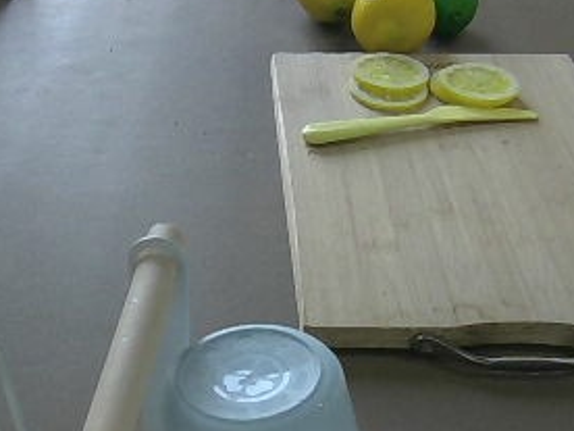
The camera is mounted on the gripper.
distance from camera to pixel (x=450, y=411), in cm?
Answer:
50.3 cm
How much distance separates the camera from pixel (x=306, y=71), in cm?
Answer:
76.2 cm
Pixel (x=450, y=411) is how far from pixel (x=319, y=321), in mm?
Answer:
84 mm
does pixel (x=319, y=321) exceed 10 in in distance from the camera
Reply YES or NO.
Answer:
YES
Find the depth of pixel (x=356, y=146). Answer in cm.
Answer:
68.2 cm
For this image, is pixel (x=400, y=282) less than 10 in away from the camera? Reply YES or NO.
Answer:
NO
